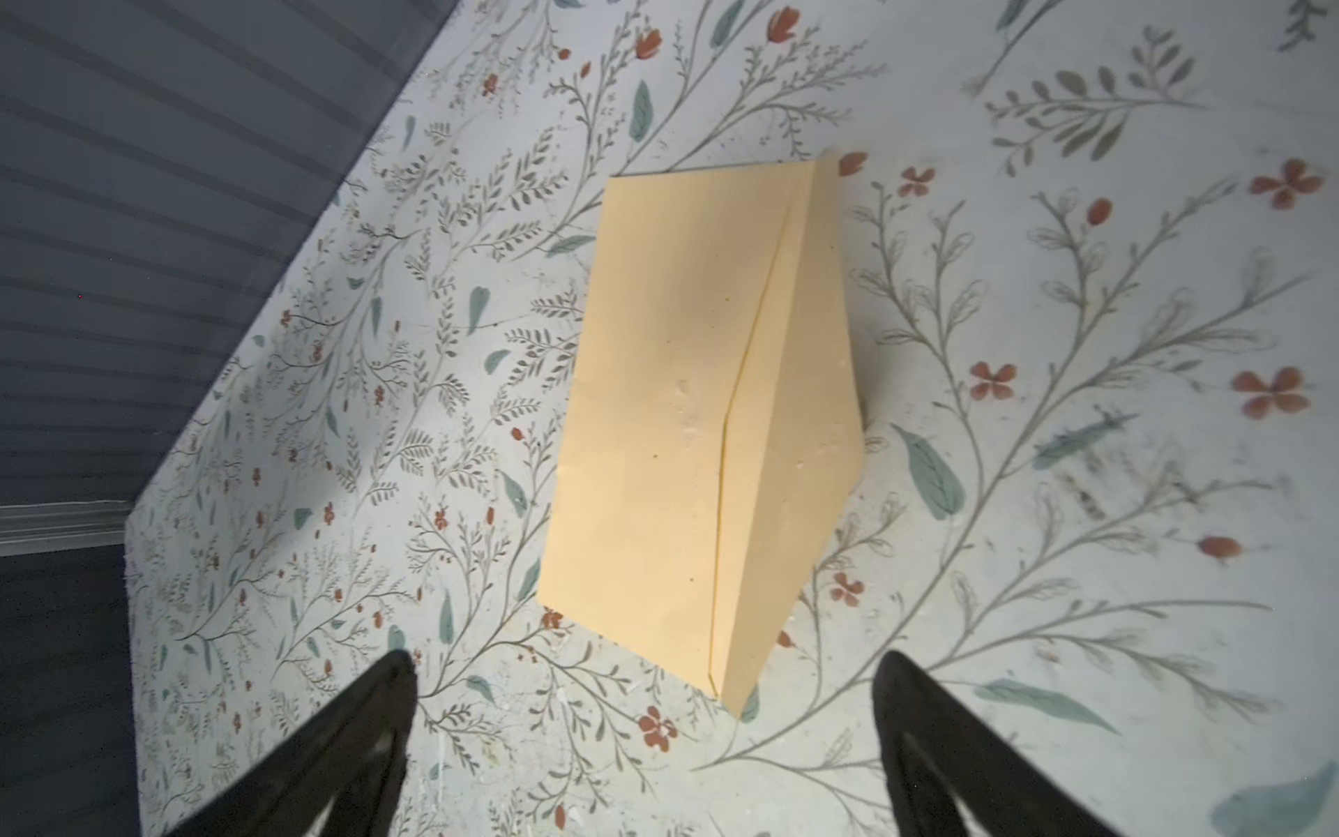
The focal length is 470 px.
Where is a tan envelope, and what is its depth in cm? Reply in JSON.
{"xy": [713, 446], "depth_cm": 21.2}
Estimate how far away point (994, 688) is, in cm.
15.5
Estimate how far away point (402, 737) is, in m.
0.090
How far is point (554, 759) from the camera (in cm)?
24.6
